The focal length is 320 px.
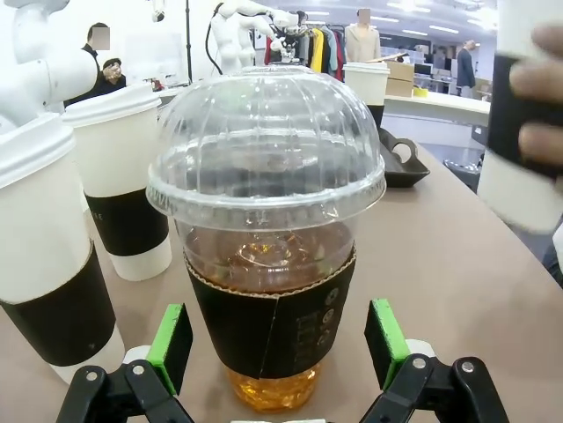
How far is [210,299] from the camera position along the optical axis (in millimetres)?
116

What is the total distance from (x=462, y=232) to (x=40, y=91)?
76.5 centimetres

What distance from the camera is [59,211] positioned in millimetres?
128

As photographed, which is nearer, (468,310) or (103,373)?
(103,373)

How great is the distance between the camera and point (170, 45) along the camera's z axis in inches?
80.77

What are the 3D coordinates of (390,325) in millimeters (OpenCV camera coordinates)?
(41, 40, 112)

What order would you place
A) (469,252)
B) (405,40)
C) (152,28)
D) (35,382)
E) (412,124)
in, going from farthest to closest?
(405,40) > (412,124) > (152,28) > (469,252) > (35,382)

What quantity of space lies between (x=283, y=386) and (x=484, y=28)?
679.3 centimetres

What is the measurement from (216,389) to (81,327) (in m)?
0.093

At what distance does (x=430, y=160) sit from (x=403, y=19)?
19.157ft

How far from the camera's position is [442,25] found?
15.308 feet

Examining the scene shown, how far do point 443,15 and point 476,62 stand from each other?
1.070 metres

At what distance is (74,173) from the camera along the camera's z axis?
14.2 centimetres

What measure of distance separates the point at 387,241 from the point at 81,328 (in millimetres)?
297

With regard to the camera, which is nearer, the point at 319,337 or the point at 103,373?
the point at 103,373

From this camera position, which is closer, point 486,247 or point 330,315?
point 330,315

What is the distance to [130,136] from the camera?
8.32 inches

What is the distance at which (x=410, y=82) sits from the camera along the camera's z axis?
58.06 inches

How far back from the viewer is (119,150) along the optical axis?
210mm

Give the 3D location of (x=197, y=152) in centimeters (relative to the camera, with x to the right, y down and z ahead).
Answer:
(-2.6, -2.1, 9.5)

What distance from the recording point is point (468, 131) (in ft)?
13.699

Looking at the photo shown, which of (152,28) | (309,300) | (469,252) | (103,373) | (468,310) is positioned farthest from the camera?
(152,28)

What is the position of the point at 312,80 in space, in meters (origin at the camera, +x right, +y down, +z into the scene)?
(0.010, -0.047, 0.100)
